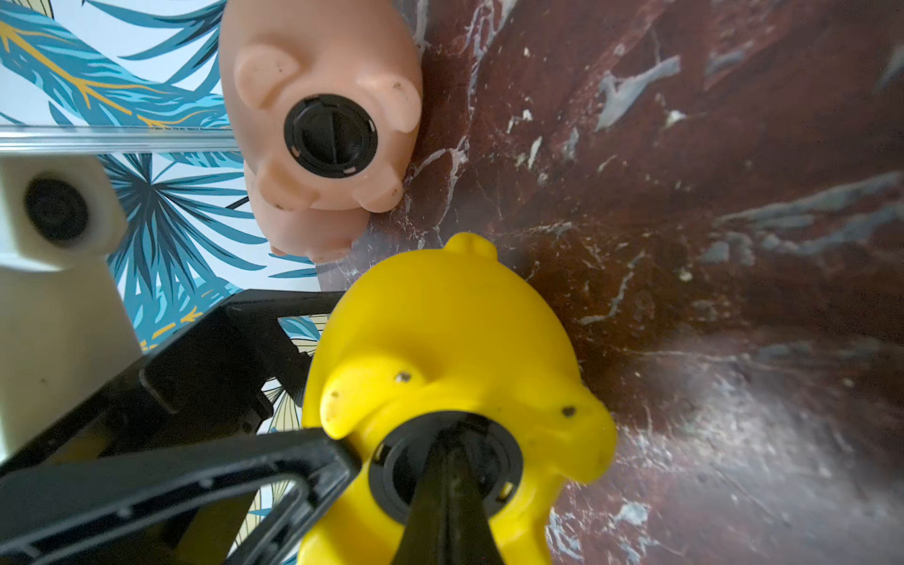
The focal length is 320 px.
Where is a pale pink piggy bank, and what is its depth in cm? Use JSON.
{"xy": [318, 61], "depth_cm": 13.1}
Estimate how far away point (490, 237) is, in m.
0.166
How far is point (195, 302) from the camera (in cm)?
62.0
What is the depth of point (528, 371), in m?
0.082
